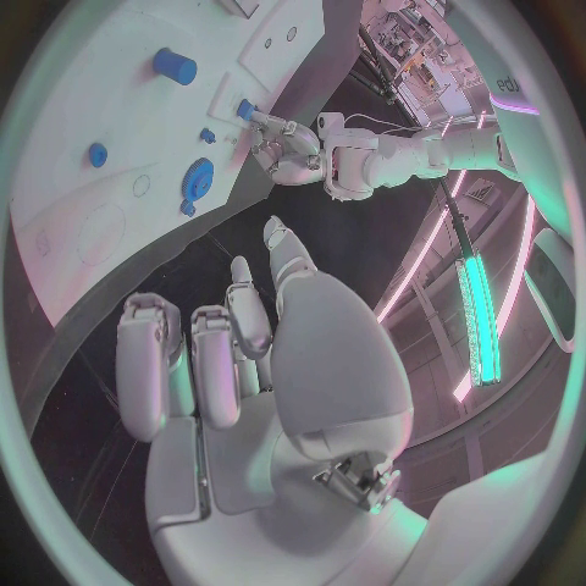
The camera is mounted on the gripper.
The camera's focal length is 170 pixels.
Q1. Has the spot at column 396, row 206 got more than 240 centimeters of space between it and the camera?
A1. no

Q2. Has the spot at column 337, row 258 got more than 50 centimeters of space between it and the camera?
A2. yes

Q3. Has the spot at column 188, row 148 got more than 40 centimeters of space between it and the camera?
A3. no

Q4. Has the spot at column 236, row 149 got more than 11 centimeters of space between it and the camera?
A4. yes

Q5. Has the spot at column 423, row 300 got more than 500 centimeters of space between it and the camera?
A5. no

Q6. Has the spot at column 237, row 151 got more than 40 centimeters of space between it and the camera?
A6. no

